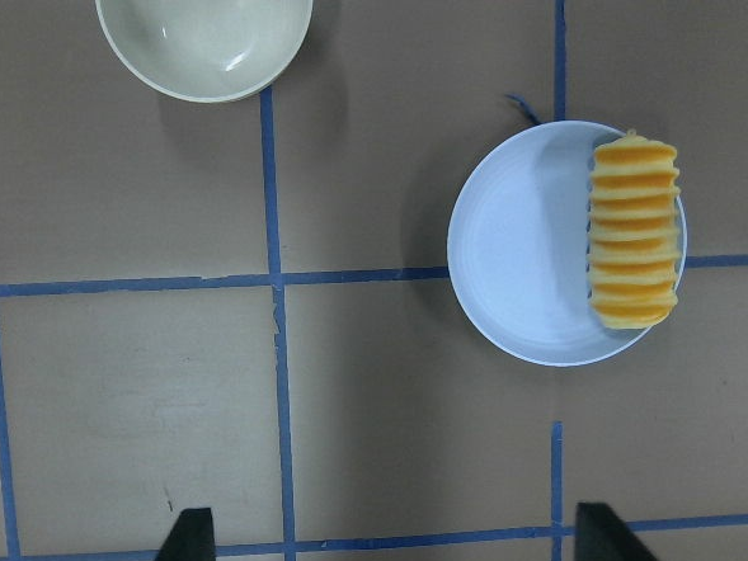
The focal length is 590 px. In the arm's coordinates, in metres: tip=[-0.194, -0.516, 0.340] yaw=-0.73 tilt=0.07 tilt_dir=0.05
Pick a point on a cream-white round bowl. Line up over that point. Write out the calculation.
Cream-white round bowl: at (207, 51)
Spot straight below the gripper: (342, 347)
Gap right in the picture ≈ -0.104 m
Gap up in the picture ≈ 0.245 m
Picture right, in the arm's axes = (cos(yaw), sin(yaw)) = (cos(-0.73), sin(-0.73)) = (0.745, -0.667)
Picture up, in the arm's axes = (-sin(yaw), cos(yaw)) = (0.667, 0.745)
Move = gap right × picture right + gap up × picture up = -0.104 × (0.745, -0.667) + 0.245 × (0.667, 0.745) = (0.086, 0.252) m
Target = tip + move = (-0.194, -0.516) + (0.086, 0.252) = (-0.108, -0.264) m
Length of the move = √(0.086² + 0.252²) = 0.266 m
Lined up to begin with (within 0.02 m)? 0.266 ≥ 0.02, so no
